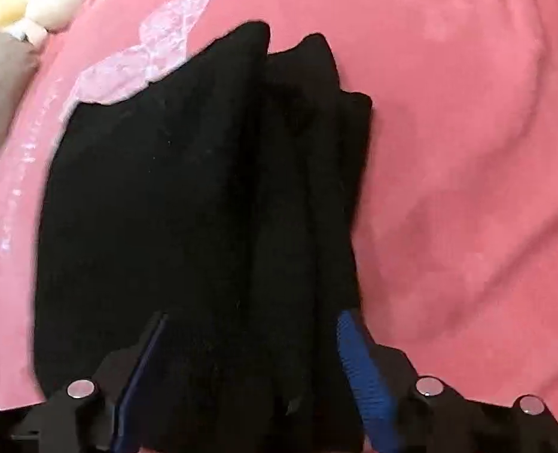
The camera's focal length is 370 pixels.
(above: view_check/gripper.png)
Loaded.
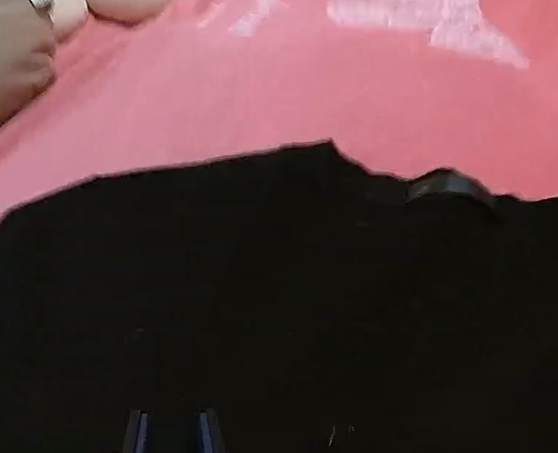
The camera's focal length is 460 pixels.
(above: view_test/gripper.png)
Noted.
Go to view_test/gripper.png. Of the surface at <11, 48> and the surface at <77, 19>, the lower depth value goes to the surface at <11, 48>.
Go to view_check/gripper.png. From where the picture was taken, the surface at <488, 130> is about 18.7 cm away.
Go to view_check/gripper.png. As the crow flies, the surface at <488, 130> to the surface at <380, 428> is 18.3 cm.
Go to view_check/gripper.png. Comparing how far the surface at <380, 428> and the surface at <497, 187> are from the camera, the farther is the surface at <497, 187>.
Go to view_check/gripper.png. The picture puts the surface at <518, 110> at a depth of 18.7 cm.
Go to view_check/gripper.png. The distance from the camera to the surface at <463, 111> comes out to 19.8 cm.
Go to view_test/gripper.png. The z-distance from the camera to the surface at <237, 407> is 13.6 cm.
